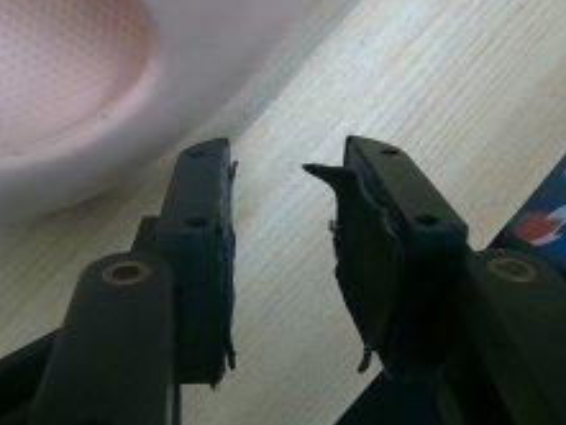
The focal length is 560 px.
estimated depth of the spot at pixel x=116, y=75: 10.2 cm
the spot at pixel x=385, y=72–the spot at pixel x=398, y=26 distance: 1.3 cm
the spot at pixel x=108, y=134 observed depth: 10.0 cm
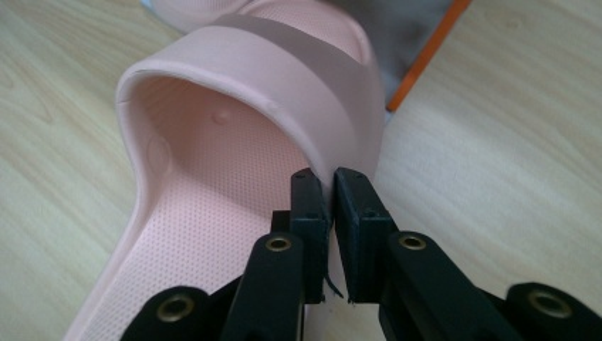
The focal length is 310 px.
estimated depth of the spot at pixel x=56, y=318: 20.5 cm
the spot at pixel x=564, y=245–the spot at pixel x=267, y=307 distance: 24.5 cm
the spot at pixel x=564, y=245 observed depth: 21.0 cm
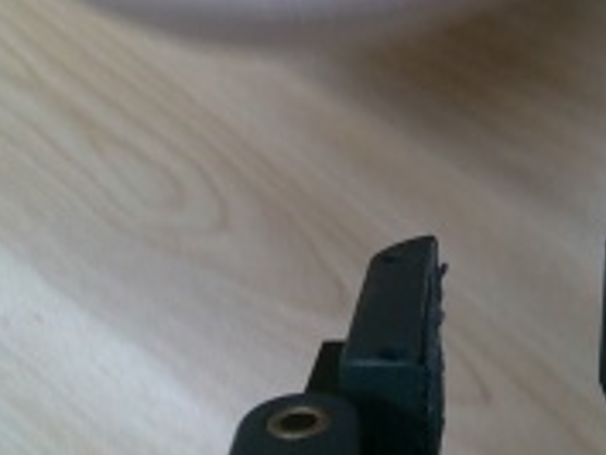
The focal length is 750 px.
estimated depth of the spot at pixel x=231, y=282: 18.7 cm
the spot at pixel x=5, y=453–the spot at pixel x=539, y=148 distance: 14.7 cm
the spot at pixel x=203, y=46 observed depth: 20.3 cm
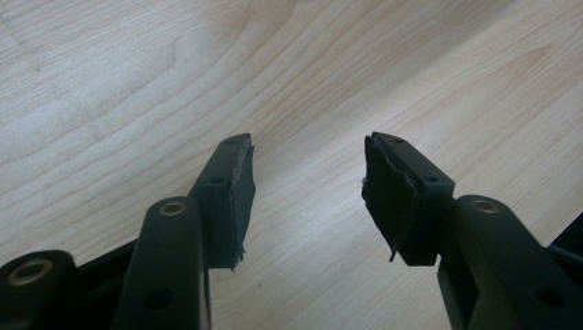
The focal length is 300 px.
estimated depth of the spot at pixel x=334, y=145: 19.1 cm
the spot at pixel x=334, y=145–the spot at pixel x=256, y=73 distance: 6.6 cm
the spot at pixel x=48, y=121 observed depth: 15.8 cm
